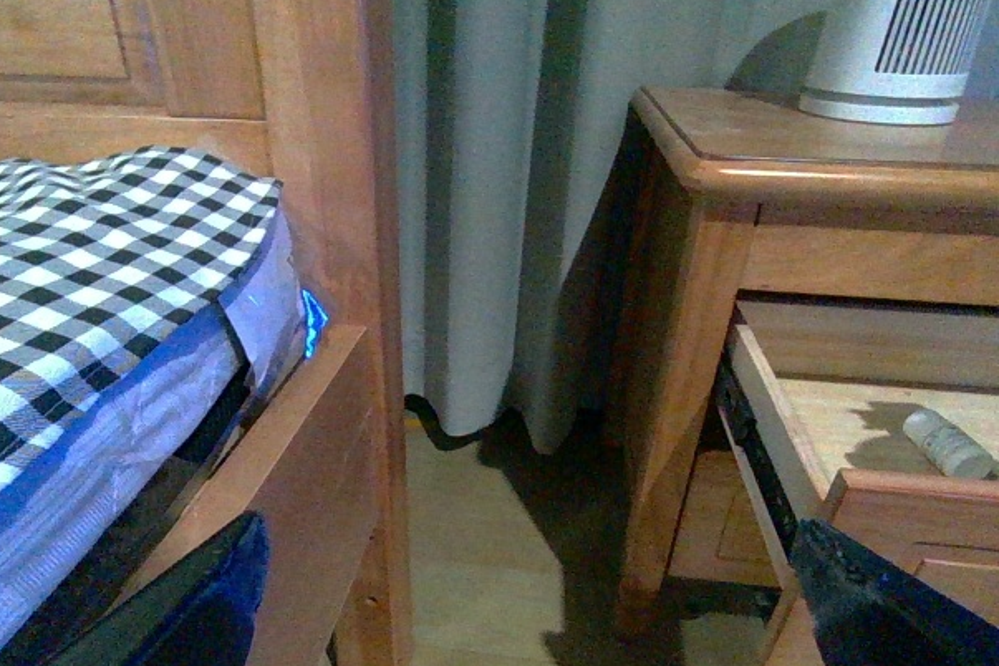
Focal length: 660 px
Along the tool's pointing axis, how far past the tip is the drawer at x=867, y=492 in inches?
5.4 in.
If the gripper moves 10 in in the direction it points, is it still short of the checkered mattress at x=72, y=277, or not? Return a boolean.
False
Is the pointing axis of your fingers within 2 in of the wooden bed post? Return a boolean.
False
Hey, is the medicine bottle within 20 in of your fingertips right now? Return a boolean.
True
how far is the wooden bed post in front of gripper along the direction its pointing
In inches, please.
12.1 in.
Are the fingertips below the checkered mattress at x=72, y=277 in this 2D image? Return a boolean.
True.
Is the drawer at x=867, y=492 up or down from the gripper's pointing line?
Down.
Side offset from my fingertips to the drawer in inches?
Right 6.1 in.
